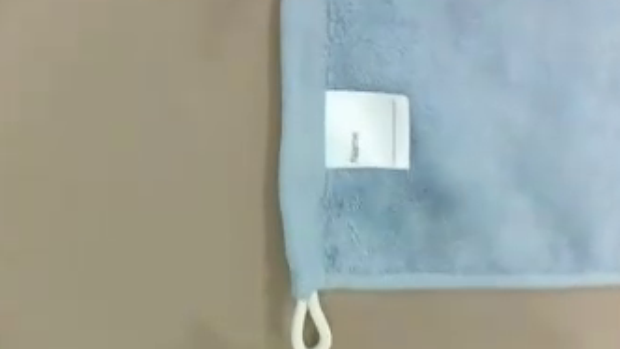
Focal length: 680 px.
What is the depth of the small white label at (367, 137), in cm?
28.1
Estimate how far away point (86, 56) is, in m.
0.247
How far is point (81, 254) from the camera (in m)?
0.268
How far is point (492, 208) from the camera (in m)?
0.285
